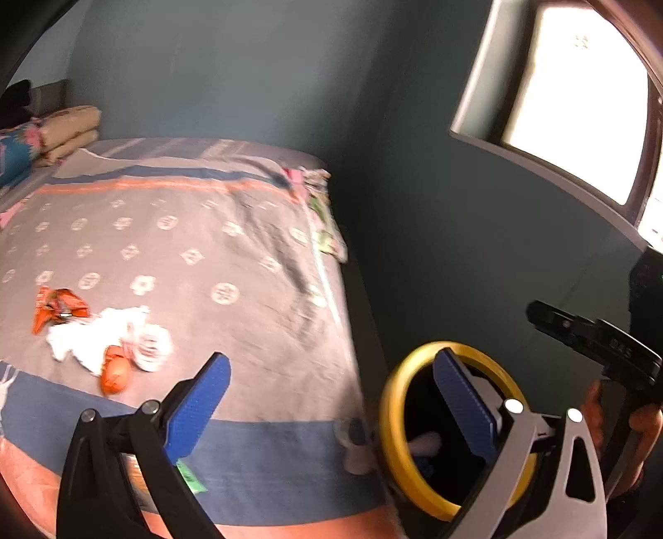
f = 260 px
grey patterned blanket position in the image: (199, 248)
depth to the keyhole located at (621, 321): No keyhole visible
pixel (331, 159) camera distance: 60.5 inches
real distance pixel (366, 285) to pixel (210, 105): 58.4 inches
